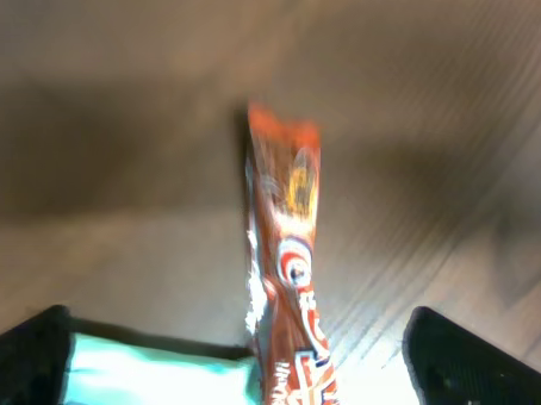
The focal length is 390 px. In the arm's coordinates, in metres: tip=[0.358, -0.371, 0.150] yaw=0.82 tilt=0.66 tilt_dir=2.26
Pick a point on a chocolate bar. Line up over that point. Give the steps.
Chocolate bar: at (287, 262)
Going straight down, the gripper lands at: (209, 291)
Offset right in the image ≈ 0.051 m
Offset up in the image ≈ 0.019 m
Image right, in the arm's axes = (cos(yaw), sin(yaw)) = (cos(0.82), sin(0.82)) = (0.682, 0.731)
Image up, in the arm's axes = (-sin(yaw), cos(yaw)) = (-0.731, 0.682)
Move = offset right × image right + offset up × image up = 0.051 × (0.682, 0.731) + 0.019 × (-0.731, 0.682) = (0.021, 0.050) m
Goal = tip + move = (0.358, -0.371) + (0.021, 0.050) = (0.379, -0.321) m
Distance to move = √(0.021² + 0.050²) = 0.054 m
Lined up before the move (within 0.02 m)? 0.054 ≥ 0.02, so no
